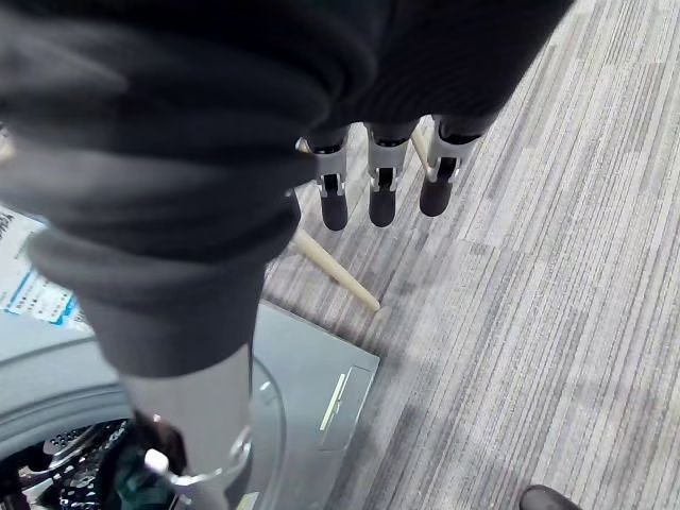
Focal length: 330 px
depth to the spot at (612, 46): 76.3 centimeters
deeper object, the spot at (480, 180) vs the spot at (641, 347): the spot at (480, 180)
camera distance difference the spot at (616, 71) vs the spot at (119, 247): 67.9 centimeters
